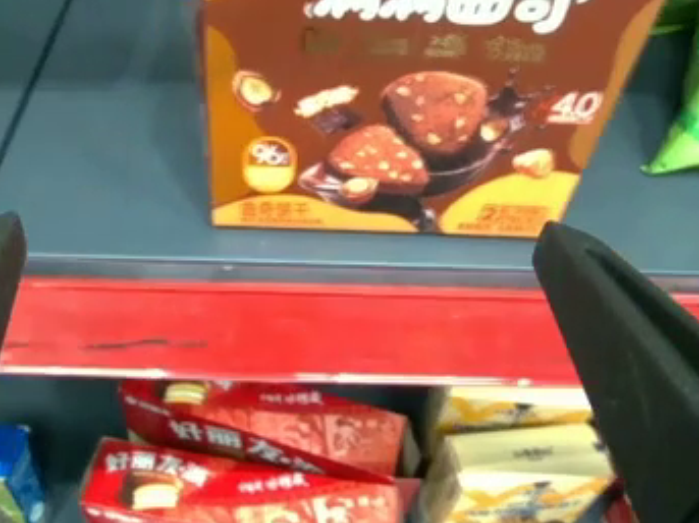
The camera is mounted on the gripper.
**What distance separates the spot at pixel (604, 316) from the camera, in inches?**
4.3

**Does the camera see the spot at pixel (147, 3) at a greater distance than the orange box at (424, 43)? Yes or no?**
Yes

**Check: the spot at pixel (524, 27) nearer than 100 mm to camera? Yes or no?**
No

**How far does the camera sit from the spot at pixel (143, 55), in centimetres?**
35.9

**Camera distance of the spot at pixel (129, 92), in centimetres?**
33.5

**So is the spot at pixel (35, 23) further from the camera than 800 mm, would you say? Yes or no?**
No

